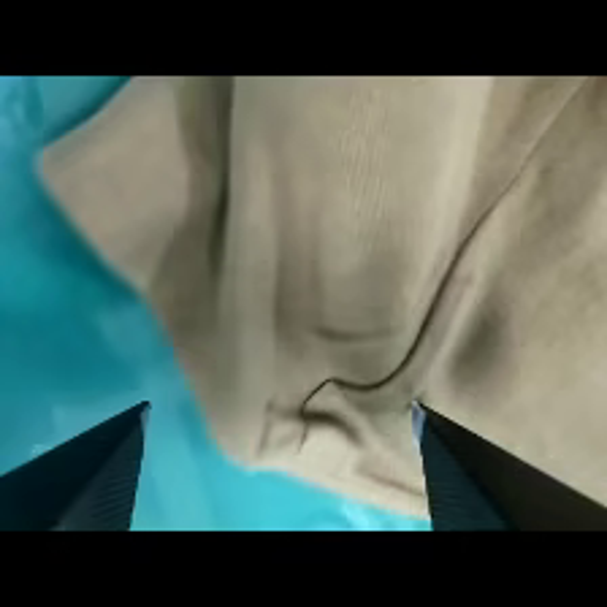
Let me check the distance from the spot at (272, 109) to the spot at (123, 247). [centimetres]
5.0 centimetres

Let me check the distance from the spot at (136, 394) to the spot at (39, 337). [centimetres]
3.2 centimetres

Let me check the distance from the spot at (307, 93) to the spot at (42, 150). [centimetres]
6.3 centimetres

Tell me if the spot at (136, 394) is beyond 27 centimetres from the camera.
no

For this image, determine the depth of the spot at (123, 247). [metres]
0.162 metres

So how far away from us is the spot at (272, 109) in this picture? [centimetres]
15.3 centimetres

